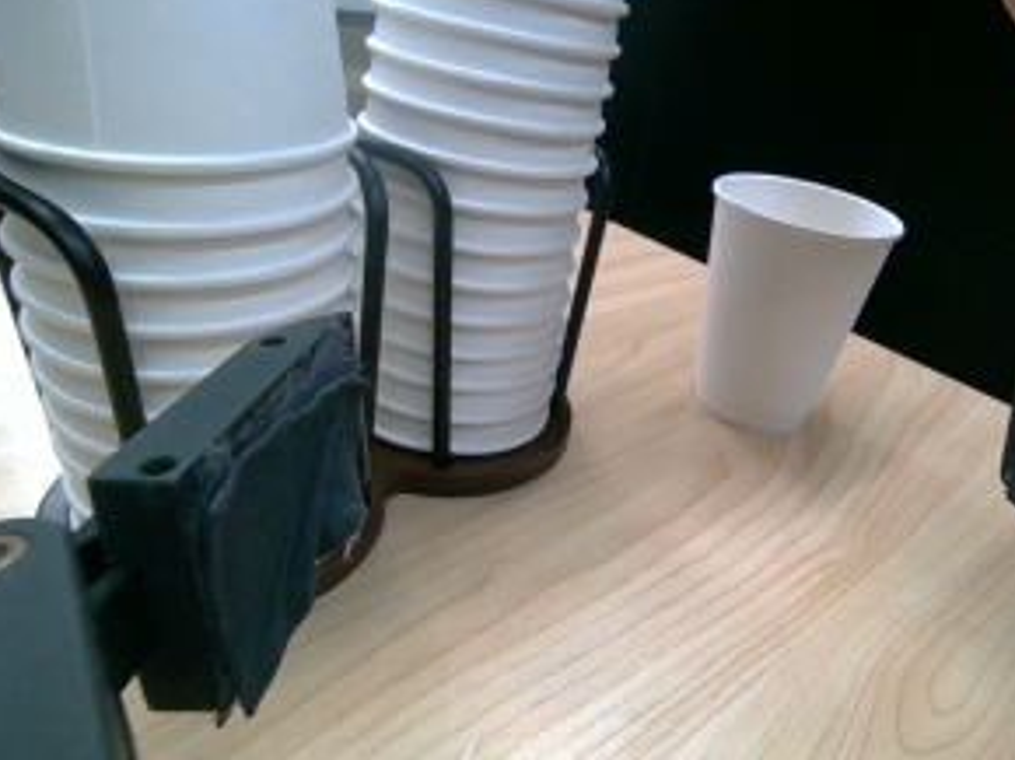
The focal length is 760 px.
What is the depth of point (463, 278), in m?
0.264
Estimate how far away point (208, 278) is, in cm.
17.9
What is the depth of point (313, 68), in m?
0.187
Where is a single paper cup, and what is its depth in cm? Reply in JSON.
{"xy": [792, 323], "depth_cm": 34.2}
